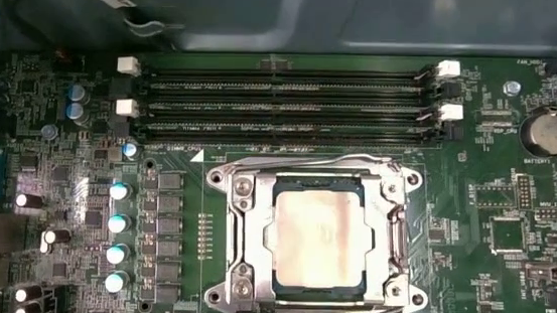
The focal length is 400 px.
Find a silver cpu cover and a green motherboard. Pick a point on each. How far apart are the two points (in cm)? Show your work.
Silver cpu cover: at (316, 223), depth ≈ 18.1 cm
Green motherboard: at (481, 213), depth ≈ 19.0 cm
Difference across the image ≈ 8.2 cm
Depth difference = 19.0 - 18.1 = 0.9 cm
Total distance = sqrt(difference across the image^2 + depth difference^2) = sqrt(8.2^2 + 0.9^2) = 8.2 cm
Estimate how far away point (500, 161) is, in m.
0.19
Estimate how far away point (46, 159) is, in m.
0.19
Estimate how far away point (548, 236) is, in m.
0.19
